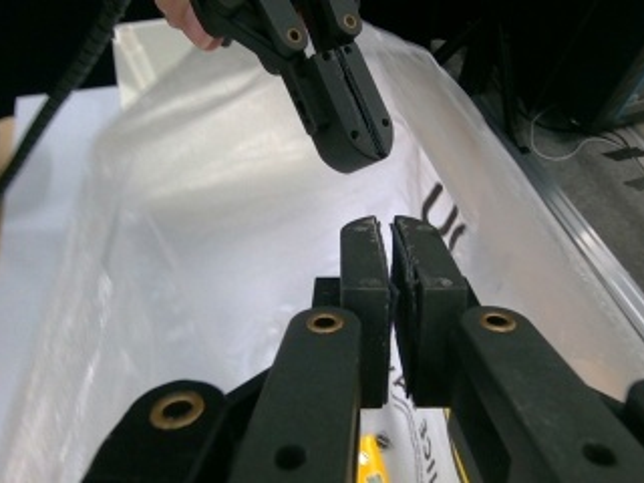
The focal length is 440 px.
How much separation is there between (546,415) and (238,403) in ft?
0.132

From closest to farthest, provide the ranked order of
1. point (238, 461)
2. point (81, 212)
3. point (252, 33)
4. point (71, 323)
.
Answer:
point (238, 461) → point (252, 33) → point (71, 323) → point (81, 212)

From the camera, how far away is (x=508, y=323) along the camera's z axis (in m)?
0.071

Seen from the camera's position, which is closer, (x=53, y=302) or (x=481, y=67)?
(x=53, y=302)

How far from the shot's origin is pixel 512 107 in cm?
142.3

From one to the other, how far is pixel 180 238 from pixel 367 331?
42.9cm

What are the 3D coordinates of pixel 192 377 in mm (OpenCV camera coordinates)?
(-113, 119, 394)

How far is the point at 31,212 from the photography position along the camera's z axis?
500 mm

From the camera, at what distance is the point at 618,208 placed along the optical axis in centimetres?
132.0

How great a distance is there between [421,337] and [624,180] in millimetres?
1668

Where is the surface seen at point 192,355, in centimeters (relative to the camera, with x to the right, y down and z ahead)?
(-11.6, 10.3, 40.5)

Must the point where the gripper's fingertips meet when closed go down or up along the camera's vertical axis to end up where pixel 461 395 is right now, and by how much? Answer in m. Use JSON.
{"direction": "down", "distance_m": 0.019}

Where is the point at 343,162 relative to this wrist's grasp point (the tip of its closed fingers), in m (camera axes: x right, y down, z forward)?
(-0.011, -0.035, 0.047)

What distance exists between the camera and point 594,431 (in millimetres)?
47

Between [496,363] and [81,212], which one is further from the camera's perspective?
[81,212]

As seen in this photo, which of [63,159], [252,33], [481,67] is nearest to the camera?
[252,33]

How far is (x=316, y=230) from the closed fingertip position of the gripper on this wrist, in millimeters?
372

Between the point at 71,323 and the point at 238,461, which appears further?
the point at 71,323

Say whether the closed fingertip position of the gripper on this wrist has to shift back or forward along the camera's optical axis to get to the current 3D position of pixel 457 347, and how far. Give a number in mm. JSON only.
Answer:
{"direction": "back", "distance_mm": 41}

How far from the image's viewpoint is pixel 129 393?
1.270 ft

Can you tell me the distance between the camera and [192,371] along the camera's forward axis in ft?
1.301

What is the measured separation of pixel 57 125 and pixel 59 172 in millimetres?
81

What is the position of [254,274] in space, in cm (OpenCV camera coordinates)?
(-6.7, 3.4, 45.2)

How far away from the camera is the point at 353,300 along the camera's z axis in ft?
0.259

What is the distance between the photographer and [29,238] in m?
0.481

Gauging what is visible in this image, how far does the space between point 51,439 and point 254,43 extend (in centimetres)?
37.2

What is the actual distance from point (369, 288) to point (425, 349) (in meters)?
0.015
